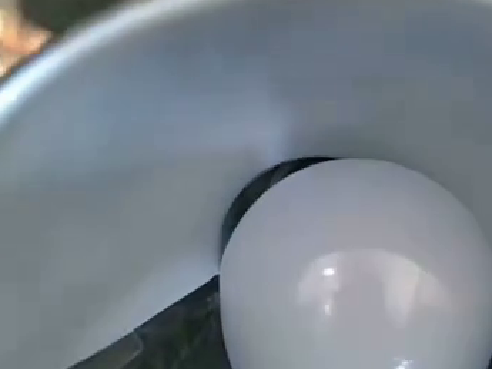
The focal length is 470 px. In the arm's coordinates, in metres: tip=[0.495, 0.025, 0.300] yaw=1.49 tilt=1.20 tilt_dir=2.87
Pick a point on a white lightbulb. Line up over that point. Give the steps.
White lightbulb: pixel (355, 305)
Going straight down, the gripper lands at: (359, 300)
Gap right in the picture: about -0.015 m
Gap up in the picture: about -0.021 m
Picture right, in the arm's axes = (cos(yaw), sin(yaw)) = (cos(1.49), sin(1.49)) = (0.081, 0.997)
Picture up, in the arm's axes = (-sin(yaw), cos(yaw)) = (-0.997, 0.081)
Move = gap right * picture right + gap up * picture up = -0.015 * (0.081, 0.997) + (-0.021) * (-0.997, 0.081) = (0.020, -0.017) m
New position = tip + move = (0.495, 0.025) + (0.020, -0.017) = (0.515, 0.008) m
Distance to move = sqrt(0.020^2 + (-0.017)^2) = 0.026 m
Lined up to begin with (within 0.02 m)? 0.026 >= 0.02, so no
